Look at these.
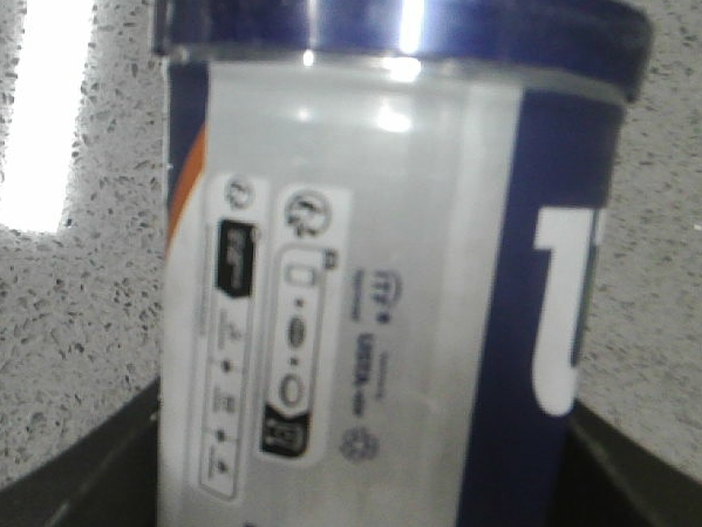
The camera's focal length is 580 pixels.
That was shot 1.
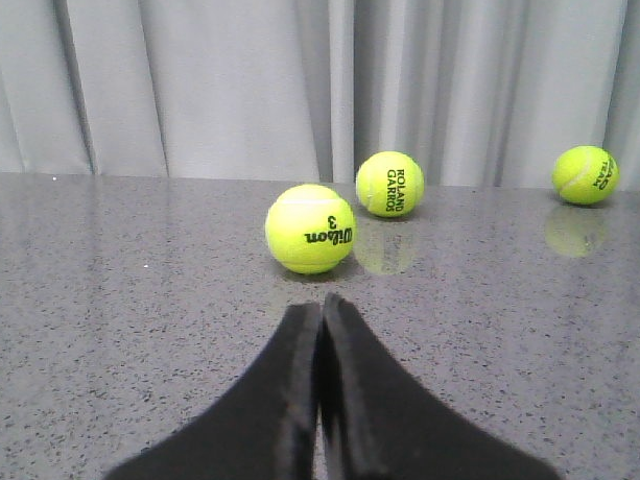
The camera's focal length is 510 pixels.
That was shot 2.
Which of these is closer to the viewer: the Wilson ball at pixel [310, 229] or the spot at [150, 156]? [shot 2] The Wilson ball at pixel [310, 229] is in front.
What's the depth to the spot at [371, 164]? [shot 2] I'd say 51.3 cm.
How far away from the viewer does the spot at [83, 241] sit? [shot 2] Maybe 46.2 cm.
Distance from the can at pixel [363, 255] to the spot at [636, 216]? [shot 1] I'd say 19.9 cm.
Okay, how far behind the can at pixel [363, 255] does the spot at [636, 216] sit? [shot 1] by 16.3 cm
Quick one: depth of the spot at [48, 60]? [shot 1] It's roughly 16.6 cm from the lens.
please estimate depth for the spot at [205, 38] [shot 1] Approximately 7.1 cm.
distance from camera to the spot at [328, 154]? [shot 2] Roughly 67.3 cm.
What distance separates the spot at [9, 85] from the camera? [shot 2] 63.1 cm, roughly.
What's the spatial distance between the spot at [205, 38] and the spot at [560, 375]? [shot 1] Somewhere around 6.6 cm.
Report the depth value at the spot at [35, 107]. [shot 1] Somewhere near 16.7 cm.
